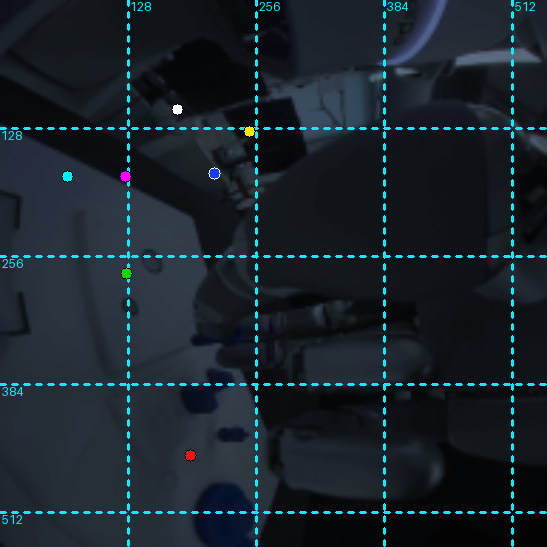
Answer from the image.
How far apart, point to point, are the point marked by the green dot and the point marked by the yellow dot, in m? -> 1.327
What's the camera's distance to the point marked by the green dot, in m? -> 0.148
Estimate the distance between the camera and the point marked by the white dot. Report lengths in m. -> 0.983
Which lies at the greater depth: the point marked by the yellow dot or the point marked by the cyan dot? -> point marked by the yellow dot
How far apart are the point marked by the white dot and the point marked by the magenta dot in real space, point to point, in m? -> 1.206
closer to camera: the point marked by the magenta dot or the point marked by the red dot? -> point marked by the red dot
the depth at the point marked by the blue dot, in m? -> 1.236
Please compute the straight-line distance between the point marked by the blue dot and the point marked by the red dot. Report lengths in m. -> 1.369
